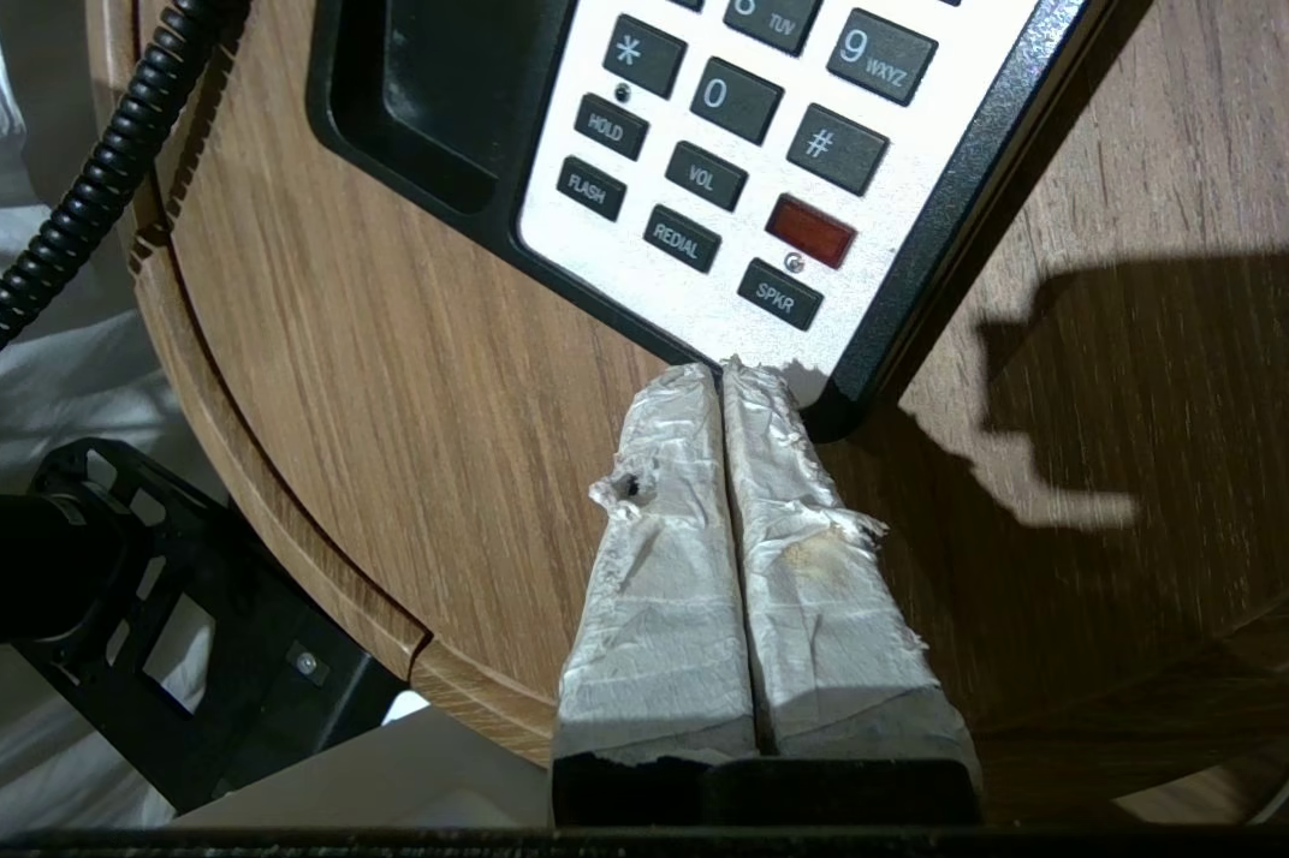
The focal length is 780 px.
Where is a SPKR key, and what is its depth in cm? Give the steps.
Position in the image: (779, 295)
Opposite edges: (745, 275), (814, 315)
Size in pixels = √((814 − 745)² + (315 − 275)²) = 80 px
True size ≈ 1.5 cm
Depth = focal length × true size ÷ size in pixels = 780 × 1.5 ÷ 80 = 14.6 cm
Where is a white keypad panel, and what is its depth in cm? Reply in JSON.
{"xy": [719, 314], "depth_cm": 15.1}
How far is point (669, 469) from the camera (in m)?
0.10
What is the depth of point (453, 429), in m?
0.23
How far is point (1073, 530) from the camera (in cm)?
15.9
